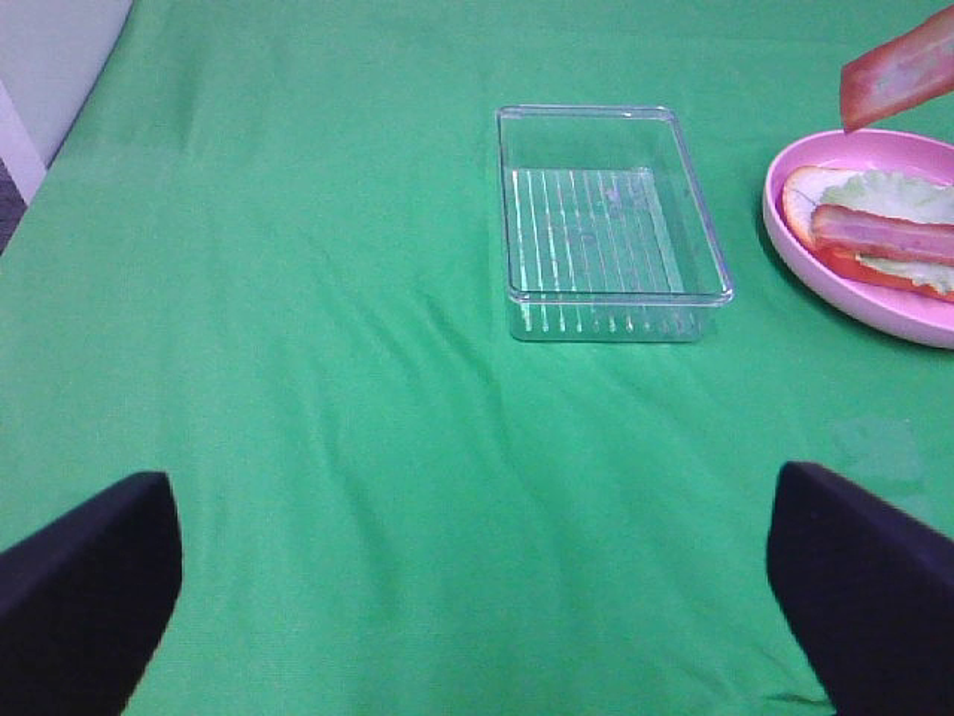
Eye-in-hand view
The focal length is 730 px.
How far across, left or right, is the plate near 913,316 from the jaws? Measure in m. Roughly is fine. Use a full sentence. The side offset from the fingertips to the plate near 913,316 works out to 0.27 m right.
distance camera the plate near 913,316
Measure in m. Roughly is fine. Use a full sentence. Relative to the camera, the plate near 913,316 sits at a depth of 0.46 m.
